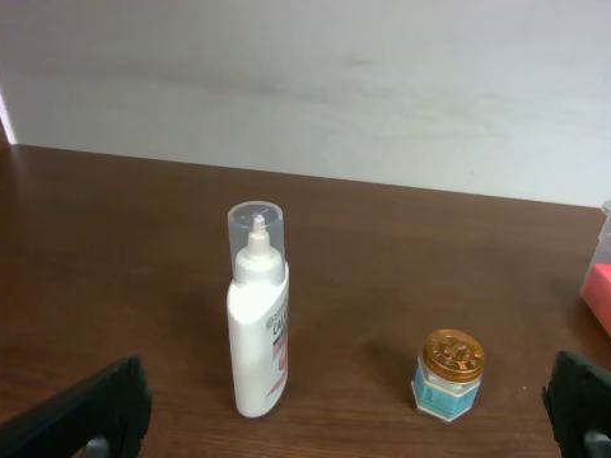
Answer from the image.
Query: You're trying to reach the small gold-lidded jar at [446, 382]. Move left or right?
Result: Right
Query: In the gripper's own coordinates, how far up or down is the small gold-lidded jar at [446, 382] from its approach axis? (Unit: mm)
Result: 131mm down
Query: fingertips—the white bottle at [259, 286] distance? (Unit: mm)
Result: About 140mm
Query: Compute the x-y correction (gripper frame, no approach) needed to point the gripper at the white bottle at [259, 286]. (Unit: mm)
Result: 51mm left, 55mm down
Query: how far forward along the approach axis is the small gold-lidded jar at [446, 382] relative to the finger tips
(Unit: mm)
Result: About 123mm
